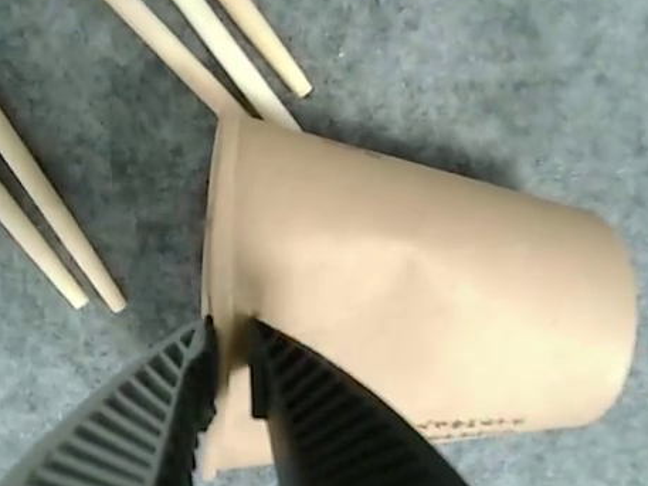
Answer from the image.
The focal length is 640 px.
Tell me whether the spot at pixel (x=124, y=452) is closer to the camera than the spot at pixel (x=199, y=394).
Yep.
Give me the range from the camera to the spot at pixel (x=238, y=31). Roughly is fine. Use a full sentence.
The camera is separated from the spot at pixel (x=238, y=31) by 150mm.
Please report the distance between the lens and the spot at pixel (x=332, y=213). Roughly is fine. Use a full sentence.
The distance from the camera to the spot at pixel (x=332, y=213) is 134mm.
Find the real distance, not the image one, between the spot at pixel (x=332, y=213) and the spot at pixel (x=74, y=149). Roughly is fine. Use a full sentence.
Between the spot at pixel (x=332, y=213) and the spot at pixel (x=74, y=149), the distance is 69mm.
